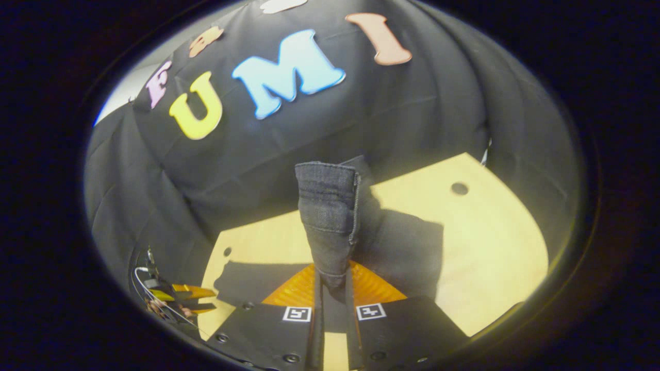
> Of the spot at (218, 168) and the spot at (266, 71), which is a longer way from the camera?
the spot at (218, 168)
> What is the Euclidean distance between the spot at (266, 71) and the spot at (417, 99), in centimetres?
49.0 cm
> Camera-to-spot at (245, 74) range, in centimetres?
35.9 cm
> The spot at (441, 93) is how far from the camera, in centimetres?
37.2 cm
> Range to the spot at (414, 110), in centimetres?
42.6 cm
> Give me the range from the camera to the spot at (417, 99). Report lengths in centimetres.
40.3 cm
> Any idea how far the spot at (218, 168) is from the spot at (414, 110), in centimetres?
75.1 cm
